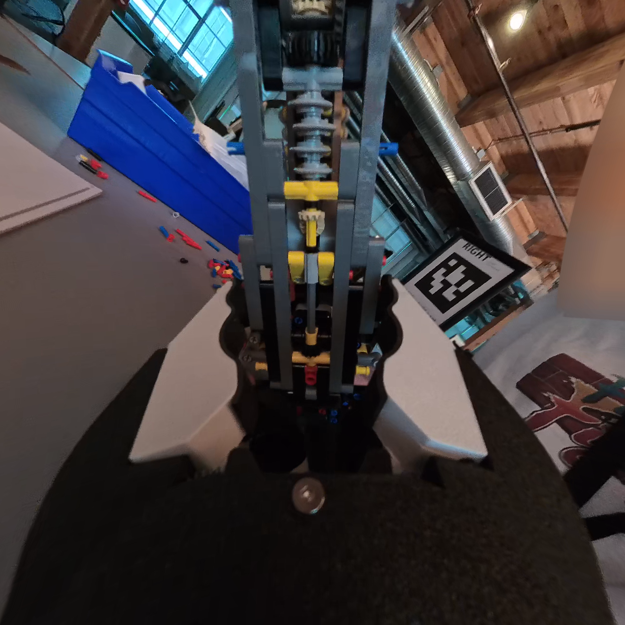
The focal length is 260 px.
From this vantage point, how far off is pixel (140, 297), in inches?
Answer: The depth is 8.7 inches.
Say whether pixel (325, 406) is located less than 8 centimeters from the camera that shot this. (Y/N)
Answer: N.
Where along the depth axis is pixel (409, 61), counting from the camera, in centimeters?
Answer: Roughly 280.6 centimeters from the viewpoint.
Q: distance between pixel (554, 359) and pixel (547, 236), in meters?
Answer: Around 5.533 meters.
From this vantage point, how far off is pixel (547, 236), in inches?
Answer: It's about 167.5 inches away.
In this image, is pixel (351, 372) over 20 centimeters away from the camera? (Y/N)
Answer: N.
